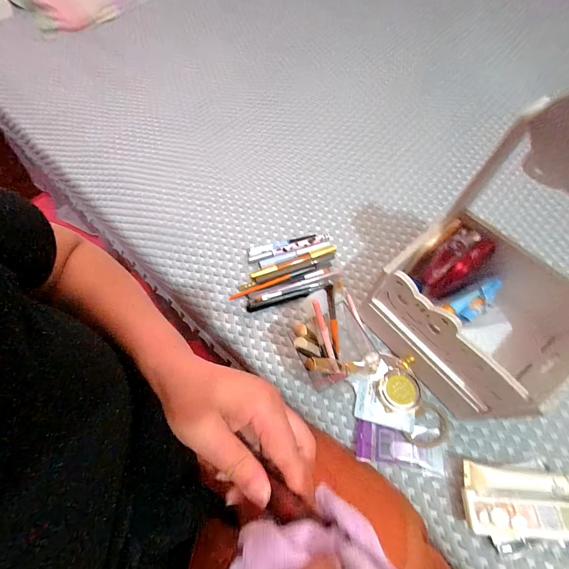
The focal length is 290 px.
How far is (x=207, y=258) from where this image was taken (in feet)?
1.553

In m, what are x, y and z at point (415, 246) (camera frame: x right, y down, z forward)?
(0.138, -0.040, 0.303)

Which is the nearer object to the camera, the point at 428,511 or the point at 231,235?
the point at 428,511

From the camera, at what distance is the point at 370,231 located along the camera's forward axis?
47.5 centimetres

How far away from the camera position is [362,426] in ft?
1.172

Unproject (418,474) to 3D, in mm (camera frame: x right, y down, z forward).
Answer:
(152, 215, 324)

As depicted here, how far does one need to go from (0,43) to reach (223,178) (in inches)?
39.40

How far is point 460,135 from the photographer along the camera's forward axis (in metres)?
0.572

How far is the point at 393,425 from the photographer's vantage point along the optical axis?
0.343m

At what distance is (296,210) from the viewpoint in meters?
0.499

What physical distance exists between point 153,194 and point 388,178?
0.439 meters

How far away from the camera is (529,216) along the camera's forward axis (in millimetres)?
486

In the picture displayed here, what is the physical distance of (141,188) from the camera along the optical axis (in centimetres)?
55.9

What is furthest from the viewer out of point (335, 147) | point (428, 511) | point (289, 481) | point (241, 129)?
point (241, 129)

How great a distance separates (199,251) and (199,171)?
198 mm

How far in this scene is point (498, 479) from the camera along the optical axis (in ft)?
0.987

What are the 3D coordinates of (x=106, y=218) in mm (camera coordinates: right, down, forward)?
(-343, -126, 551)

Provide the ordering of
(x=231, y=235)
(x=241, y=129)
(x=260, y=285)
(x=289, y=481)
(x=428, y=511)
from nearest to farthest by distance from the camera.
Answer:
(x=289, y=481)
(x=428, y=511)
(x=260, y=285)
(x=231, y=235)
(x=241, y=129)

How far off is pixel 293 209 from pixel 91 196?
417mm

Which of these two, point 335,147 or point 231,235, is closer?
point 231,235

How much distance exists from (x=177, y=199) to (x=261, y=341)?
31.0cm

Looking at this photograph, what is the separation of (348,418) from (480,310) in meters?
0.203
